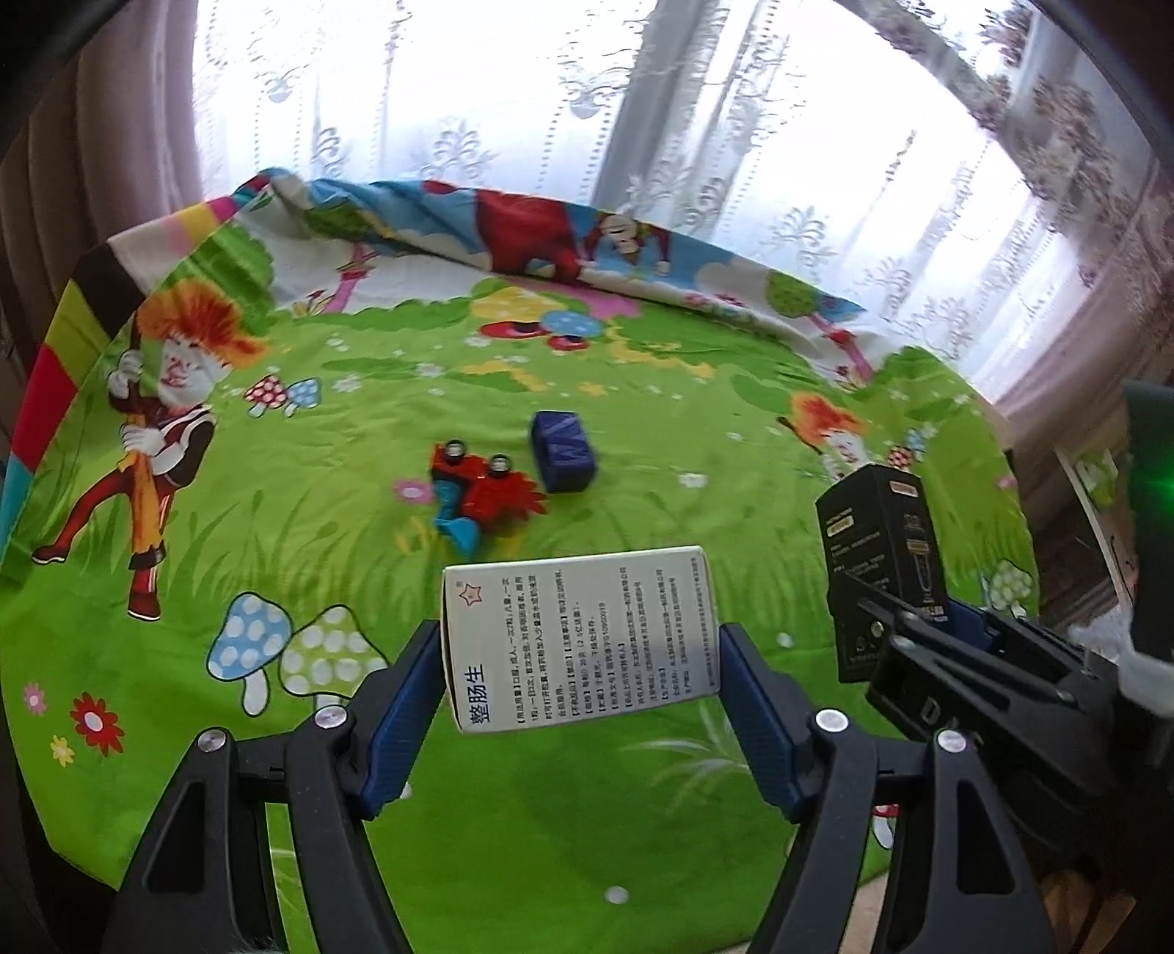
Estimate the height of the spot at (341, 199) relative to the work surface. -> 7 cm
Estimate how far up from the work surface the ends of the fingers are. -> 9 cm
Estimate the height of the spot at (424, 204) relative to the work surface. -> 6 cm
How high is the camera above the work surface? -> 22 cm
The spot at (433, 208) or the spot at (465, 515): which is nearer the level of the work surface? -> the spot at (465, 515)
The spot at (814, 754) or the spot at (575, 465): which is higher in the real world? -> the spot at (814, 754)
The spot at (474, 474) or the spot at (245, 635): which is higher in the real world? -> the spot at (474, 474)
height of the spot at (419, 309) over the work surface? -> 0 cm
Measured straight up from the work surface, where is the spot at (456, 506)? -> 2 cm
